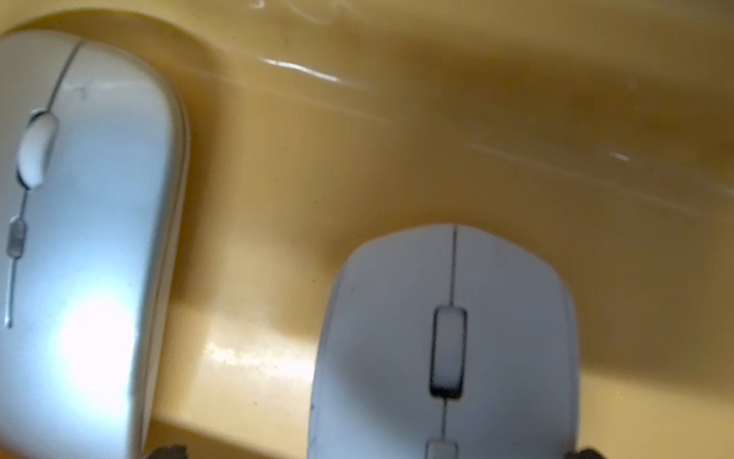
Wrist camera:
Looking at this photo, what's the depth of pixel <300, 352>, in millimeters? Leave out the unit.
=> 126
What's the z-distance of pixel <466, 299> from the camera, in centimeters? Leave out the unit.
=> 9.7
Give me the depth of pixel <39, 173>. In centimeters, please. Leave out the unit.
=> 9.6
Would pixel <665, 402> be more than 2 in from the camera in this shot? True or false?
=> True
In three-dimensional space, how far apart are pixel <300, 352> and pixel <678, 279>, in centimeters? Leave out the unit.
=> 9.7
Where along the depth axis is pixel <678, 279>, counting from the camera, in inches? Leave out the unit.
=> 4.2
